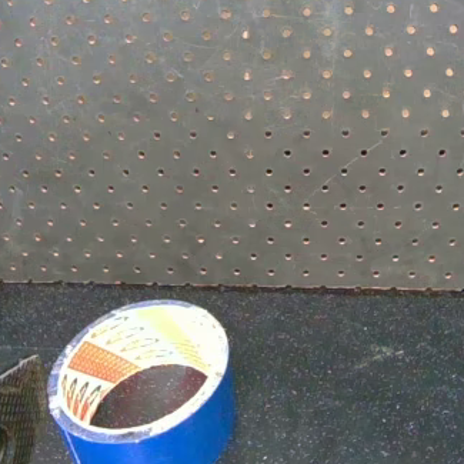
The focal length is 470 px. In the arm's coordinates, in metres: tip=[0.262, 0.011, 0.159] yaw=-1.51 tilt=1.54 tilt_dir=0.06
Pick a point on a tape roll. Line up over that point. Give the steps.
Tape roll: at (146, 383)
Going straight down, the gripper lands: below the picture
Error right in the picture ≈ -0.080 m
Error up in the picture ≈ 0.126 m
Picture right, in the arm's axes = (cos(yaw), sin(yaw)) = (cos(-1.51), sin(-1.51)) = (0.061, -0.998)
Picture up, in the arm's axes = (-sin(yaw), cos(yaw)) = (0.998, 0.061)
Move = error right × picture right + error up × picture up = -0.080 × (0.061, -0.998) + 0.126 × (0.998, 0.061) = (0.121, 0.088) m
Target = tip + move = (0.262, 0.011) + (0.121, 0.088) = (0.383, 0.099) m
Length of the move = √(0.121² + 0.088²) = 0.150 m
Lined up already (within 0.02 m)? 0.150 ≥ 0.02, so no
